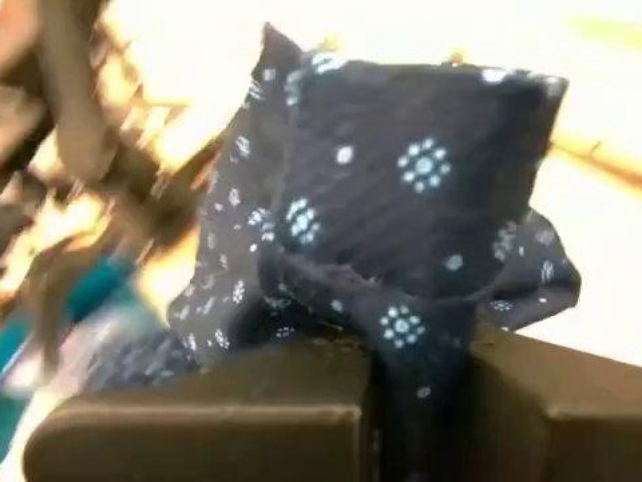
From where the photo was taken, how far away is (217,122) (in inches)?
27.83

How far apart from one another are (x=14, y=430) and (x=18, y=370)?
6.9 cm

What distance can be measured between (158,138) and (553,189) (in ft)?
1.951

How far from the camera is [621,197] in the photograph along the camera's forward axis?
1.505 ft

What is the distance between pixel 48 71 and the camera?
0.477 meters

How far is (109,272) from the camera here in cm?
54.9

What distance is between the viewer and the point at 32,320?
339 millimetres

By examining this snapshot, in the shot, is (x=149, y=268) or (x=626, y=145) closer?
(x=626, y=145)

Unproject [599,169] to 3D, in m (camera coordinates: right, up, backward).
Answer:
(0.324, 0.083, -0.483)

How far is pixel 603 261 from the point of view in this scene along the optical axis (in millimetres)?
428

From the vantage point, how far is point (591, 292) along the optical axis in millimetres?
415

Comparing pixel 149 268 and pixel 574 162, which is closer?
pixel 574 162

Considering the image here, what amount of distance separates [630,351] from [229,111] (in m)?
0.629

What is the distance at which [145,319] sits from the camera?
0.533 metres

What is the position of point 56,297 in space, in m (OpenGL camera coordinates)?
(-0.210, -0.045, -0.355)

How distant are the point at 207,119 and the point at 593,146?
0.561 m

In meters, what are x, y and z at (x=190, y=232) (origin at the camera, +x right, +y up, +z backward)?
(-0.175, 0.012, -0.596)

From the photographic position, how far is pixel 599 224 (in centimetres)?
44.9

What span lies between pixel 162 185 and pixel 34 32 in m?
0.208

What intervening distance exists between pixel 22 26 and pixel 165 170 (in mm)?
218
